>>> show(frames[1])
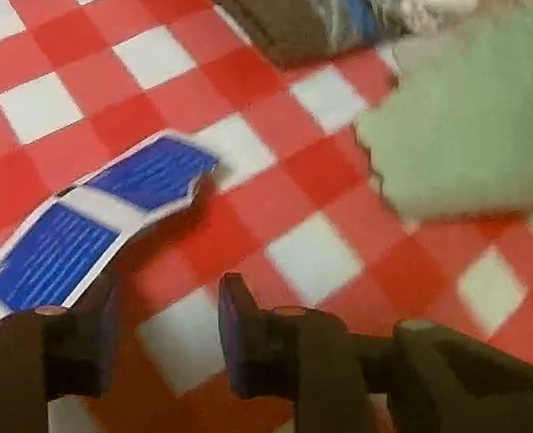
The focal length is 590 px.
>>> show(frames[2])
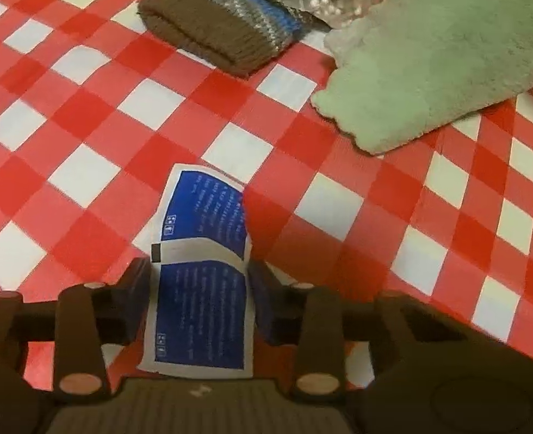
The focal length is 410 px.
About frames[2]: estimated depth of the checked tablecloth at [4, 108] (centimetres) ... 19.3
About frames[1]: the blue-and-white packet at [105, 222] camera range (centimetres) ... 18.7
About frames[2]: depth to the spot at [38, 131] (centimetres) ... 19.0
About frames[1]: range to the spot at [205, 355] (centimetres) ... 19.1
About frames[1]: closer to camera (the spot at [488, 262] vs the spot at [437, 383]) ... spot at [437, 383]
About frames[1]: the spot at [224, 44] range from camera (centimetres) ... 25.3
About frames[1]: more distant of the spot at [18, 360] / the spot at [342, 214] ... spot at [342, 214]
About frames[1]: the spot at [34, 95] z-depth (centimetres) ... 22.1
